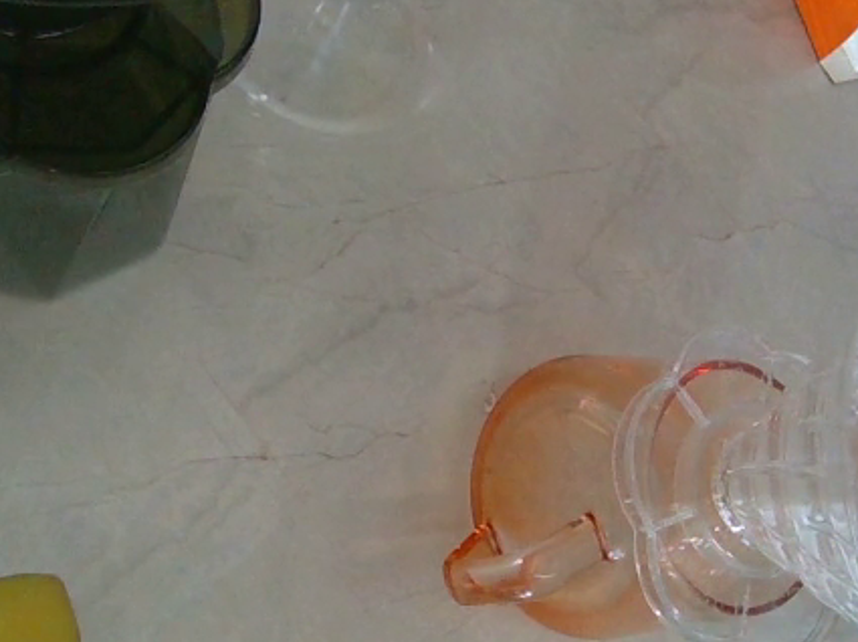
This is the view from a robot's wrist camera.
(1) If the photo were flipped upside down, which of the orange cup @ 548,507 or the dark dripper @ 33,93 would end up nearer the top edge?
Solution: The orange cup
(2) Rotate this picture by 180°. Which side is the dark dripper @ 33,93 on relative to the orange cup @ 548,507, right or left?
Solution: Right
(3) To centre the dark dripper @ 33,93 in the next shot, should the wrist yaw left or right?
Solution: Left
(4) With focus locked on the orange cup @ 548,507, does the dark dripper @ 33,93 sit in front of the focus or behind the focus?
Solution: In front of the focus
